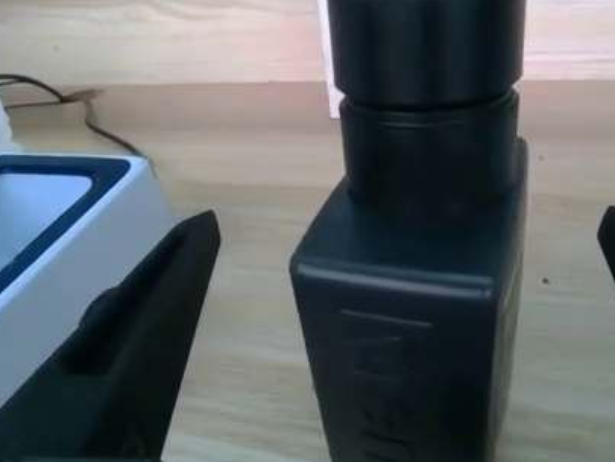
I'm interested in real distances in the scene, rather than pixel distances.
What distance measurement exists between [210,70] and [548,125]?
1.192 feet

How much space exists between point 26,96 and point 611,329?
25.72 inches

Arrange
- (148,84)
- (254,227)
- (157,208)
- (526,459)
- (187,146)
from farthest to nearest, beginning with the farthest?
(148,84)
(187,146)
(254,227)
(157,208)
(526,459)

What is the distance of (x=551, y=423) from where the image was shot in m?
0.171

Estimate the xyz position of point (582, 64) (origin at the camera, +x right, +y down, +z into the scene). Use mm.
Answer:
(243, -148, 414)

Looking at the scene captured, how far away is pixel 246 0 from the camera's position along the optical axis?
50.8cm

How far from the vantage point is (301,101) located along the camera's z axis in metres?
0.466

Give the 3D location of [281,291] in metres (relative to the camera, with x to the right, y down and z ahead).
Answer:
(-0.012, 0.031, 0.260)

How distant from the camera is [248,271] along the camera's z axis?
0.912 ft

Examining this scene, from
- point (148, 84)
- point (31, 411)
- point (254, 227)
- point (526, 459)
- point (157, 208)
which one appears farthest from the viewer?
point (148, 84)

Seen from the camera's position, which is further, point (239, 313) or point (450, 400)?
point (239, 313)

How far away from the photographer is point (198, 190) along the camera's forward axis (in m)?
0.363

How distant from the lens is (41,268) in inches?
7.02

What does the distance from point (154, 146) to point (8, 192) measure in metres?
0.214

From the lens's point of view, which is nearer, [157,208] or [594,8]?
[157,208]

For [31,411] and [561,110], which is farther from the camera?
[561,110]

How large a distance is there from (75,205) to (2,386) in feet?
0.227

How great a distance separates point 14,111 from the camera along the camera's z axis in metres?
0.590

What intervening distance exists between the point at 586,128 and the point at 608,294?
0.181 m

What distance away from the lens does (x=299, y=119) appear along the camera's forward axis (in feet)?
1.428

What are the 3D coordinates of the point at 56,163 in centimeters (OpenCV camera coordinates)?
(-10.8, -2.9, 23.4)

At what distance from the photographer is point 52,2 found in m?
0.603

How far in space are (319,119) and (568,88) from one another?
214 mm
